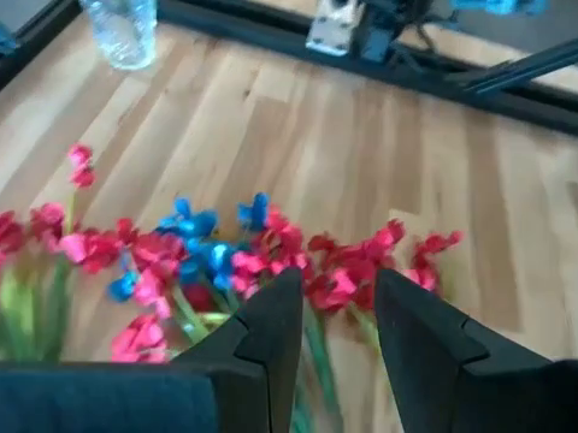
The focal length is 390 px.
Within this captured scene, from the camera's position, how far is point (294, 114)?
44.7cm

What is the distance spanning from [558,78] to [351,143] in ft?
1.24

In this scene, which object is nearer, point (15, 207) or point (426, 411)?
point (426, 411)

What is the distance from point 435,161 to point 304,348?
267 millimetres

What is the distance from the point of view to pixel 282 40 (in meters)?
0.50

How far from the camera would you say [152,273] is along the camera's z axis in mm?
268

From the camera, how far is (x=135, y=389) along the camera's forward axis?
3.4cm

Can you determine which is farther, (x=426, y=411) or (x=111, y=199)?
(x=111, y=199)

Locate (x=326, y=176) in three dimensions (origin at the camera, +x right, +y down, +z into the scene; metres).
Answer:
(0.040, -0.042, 0.404)

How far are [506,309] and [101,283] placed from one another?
34.8 centimetres

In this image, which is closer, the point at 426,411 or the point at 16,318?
the point at 426,411

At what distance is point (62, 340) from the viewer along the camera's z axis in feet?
0.91

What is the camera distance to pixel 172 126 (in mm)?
409

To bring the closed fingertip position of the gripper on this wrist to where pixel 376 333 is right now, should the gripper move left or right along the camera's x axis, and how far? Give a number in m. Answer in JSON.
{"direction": "right", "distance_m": 0.055}

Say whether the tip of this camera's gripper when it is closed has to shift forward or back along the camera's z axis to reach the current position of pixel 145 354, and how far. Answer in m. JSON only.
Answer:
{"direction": "forward", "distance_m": 0.152}

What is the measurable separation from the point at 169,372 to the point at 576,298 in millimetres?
444

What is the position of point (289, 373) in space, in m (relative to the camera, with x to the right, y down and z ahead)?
(0.000, 0.031, 0.076)

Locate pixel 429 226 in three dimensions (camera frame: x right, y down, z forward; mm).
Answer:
(141, 10, 386)

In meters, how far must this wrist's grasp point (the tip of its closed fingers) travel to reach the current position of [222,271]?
0.18

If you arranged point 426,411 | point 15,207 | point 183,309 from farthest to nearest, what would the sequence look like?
1. point 15,207
2. point 183,309
3. point 426,411

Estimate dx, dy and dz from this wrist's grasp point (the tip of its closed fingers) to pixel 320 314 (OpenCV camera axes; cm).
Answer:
(1.1, 6.0, 20.9)

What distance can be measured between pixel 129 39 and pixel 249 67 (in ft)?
0.45

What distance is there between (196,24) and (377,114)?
0.26m

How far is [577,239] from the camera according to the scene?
15.99 inches

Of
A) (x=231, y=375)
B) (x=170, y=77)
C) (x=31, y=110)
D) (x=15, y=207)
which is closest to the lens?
(x=231, y=375)

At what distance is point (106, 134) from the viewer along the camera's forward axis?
391mm

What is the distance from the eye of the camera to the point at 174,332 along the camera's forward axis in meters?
0.27
